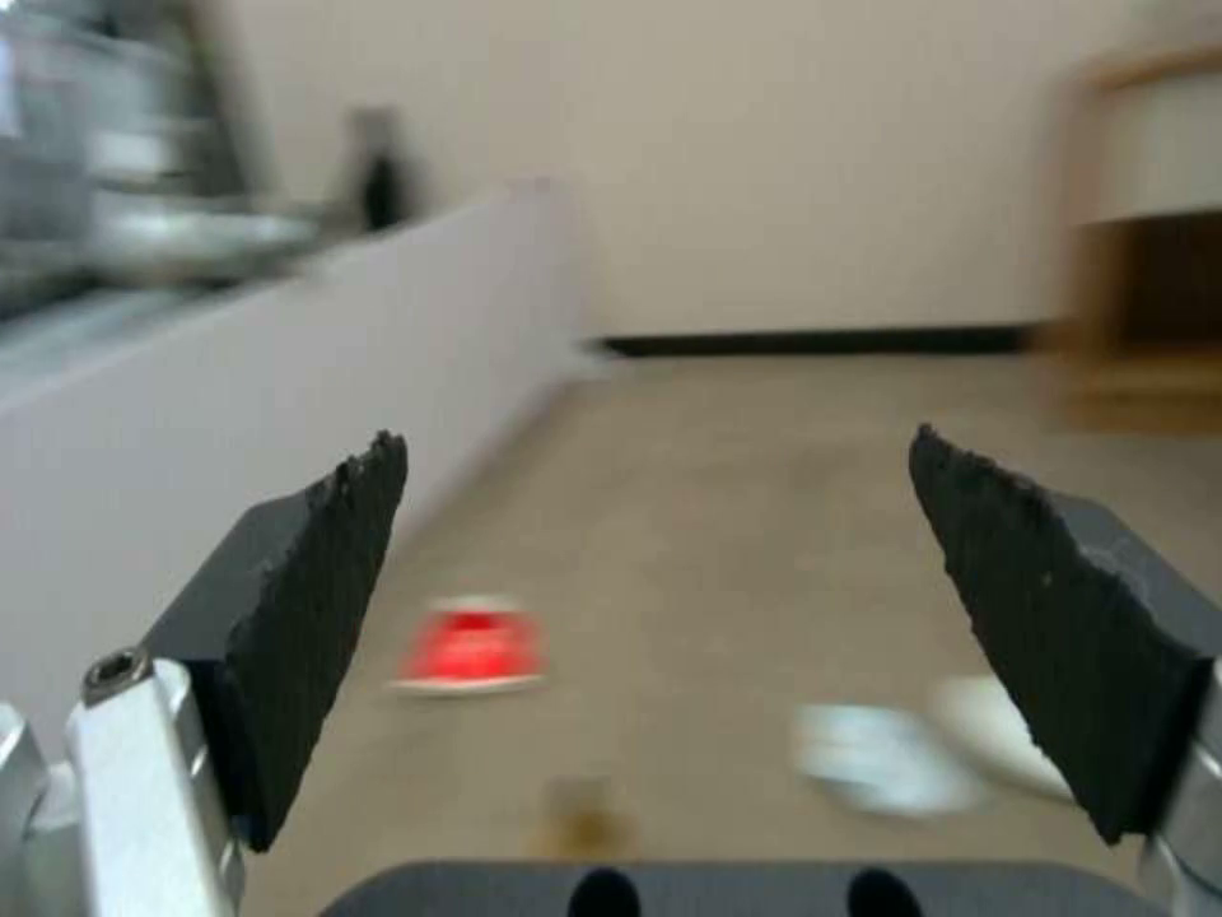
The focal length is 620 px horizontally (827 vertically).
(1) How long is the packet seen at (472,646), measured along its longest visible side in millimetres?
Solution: 185 millimetres
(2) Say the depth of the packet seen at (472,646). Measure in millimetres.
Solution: 879 millimetres
